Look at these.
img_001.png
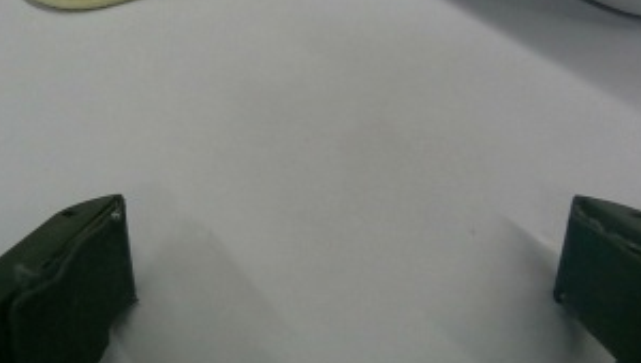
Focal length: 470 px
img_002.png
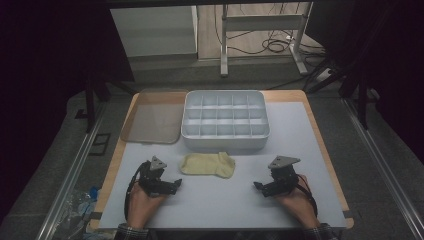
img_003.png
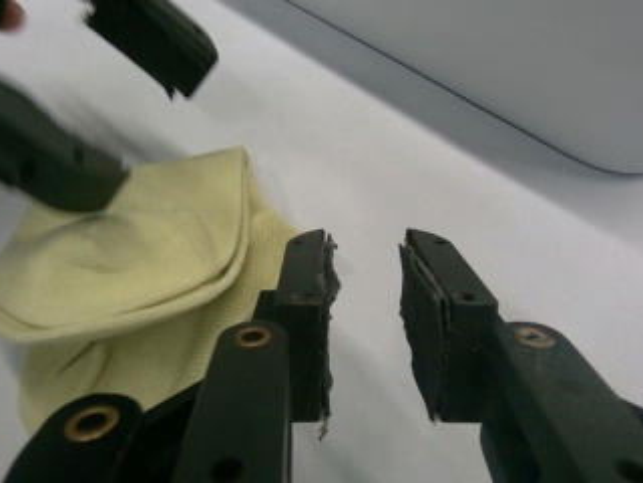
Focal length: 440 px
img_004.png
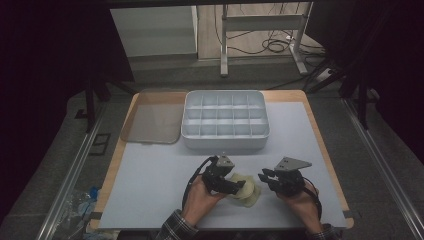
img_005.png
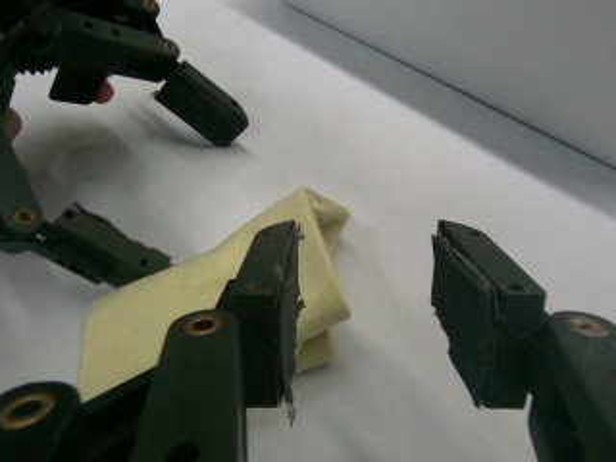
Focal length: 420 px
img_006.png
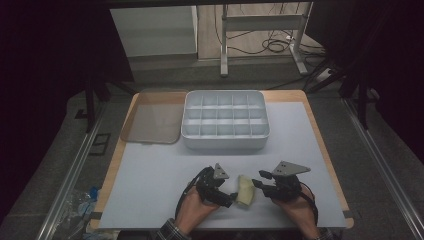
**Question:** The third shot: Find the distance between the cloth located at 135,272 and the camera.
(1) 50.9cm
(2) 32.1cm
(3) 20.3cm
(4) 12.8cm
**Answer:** (4) 12.8cm

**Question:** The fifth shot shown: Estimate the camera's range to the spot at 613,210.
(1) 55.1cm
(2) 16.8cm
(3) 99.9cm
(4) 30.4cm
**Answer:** (2) 16.8cm

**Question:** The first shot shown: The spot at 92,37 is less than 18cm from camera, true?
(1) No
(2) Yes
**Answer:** (2) Yes

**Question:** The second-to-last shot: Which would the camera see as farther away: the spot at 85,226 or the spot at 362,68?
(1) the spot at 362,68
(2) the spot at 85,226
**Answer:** (1) the spot at 362,68

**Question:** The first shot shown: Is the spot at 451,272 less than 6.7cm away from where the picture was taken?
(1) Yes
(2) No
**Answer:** (2) No

